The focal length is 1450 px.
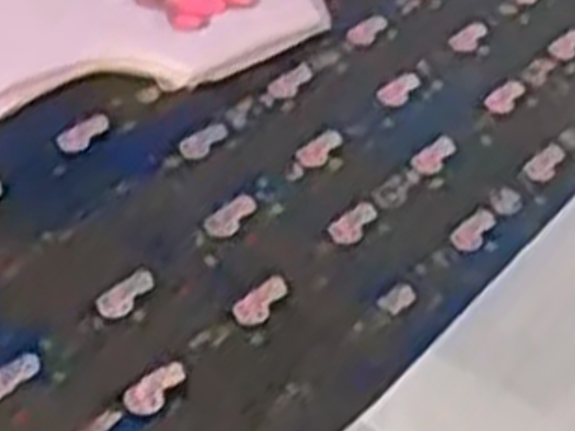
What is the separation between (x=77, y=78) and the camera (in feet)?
2.779

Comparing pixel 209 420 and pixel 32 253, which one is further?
pixel 32 253

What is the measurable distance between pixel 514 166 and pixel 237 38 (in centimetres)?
18.2

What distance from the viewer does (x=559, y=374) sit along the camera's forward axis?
690mm

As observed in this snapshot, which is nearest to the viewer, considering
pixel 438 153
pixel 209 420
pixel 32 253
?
pixel 209 420

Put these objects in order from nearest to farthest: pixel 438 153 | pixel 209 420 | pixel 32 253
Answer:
pixel 209 420 < pixel 32 253 < pixel 438 153

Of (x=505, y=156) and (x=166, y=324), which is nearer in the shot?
(x=166, y=324)

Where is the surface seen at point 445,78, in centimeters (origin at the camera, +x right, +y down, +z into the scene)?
(9.5, -8.3, 87.4)

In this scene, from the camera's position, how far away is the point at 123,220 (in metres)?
0.761

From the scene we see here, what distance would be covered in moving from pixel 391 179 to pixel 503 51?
0.153 m

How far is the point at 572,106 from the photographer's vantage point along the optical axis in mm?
859

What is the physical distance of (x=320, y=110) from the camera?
33.49 inches

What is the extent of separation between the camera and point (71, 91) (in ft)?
2.756

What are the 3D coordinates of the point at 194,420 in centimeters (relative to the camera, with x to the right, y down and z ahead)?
(-4.0, 9.0, 65.4)

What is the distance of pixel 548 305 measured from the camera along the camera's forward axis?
0.721 metres

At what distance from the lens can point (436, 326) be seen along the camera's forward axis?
708 millimetres

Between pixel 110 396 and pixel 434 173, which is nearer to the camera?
pixel 110 396

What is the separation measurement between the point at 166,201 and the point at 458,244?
0.154 meters

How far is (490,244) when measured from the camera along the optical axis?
75.3cm

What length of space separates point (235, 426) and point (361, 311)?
0.100 metres

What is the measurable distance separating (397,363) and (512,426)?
0.064 m

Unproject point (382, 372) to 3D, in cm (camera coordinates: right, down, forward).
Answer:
(4.5, 7.4, 68.6)

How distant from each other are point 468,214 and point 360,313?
9.8 cm
